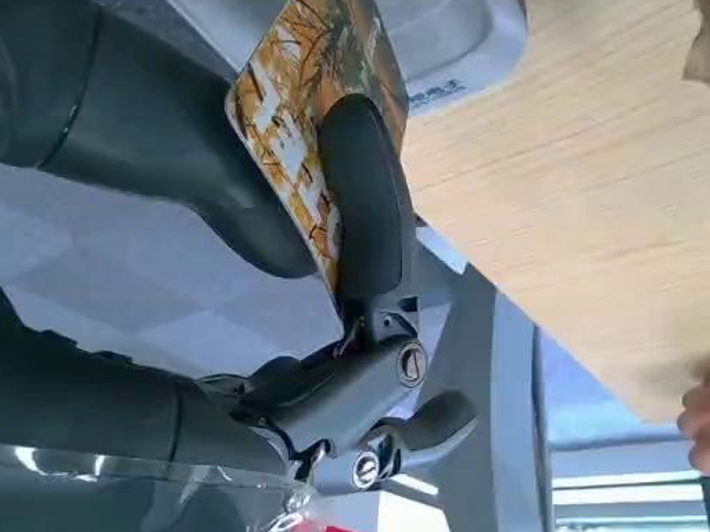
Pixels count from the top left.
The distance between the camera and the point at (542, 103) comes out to twenty-three centimetres.
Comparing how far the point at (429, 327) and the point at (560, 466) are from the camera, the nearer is the point at (429, 327).
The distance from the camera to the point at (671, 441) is three hundred three centimetres.
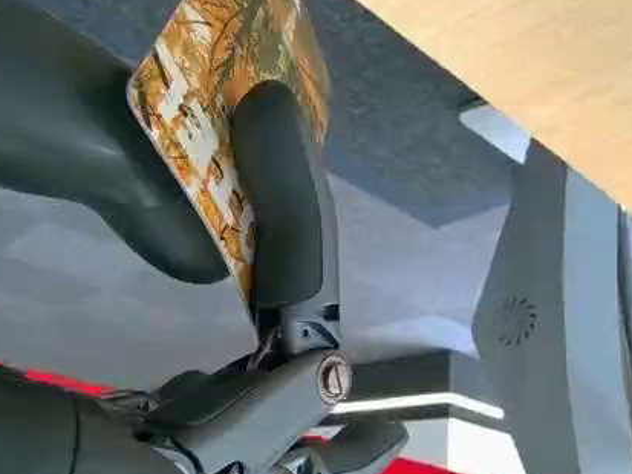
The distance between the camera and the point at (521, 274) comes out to one hundred twenty-five centimetres.
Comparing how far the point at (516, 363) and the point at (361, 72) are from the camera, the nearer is the point at (516, 363).
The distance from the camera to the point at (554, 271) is one hundred nineteen centimetres.
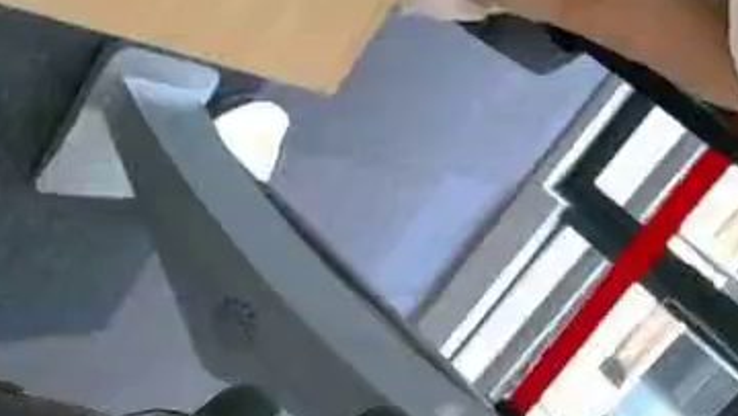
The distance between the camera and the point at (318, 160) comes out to two hundred thirty-eight centimetres.
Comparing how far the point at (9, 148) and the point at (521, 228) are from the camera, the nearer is the point at (9, 148).
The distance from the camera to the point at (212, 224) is one hundred forty-four centimetres.
